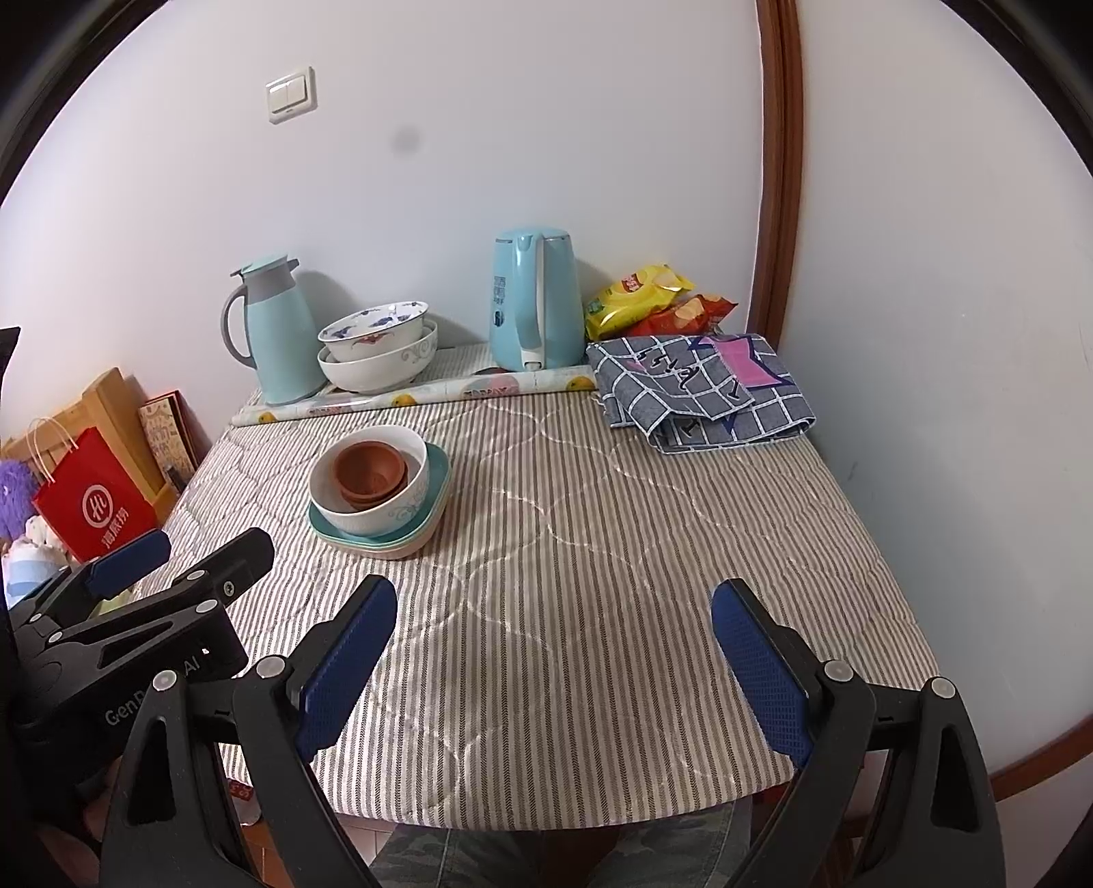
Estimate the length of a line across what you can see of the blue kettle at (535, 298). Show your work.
Real span: about 12.7 cm
Edge pixels: (491, 302), (580, 295)
Apparent span = sqrt((580 - 491)^2 + (302 - 295)^2) = 89 px
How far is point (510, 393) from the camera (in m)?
0.569
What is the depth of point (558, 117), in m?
0.492
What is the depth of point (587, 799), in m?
0.217
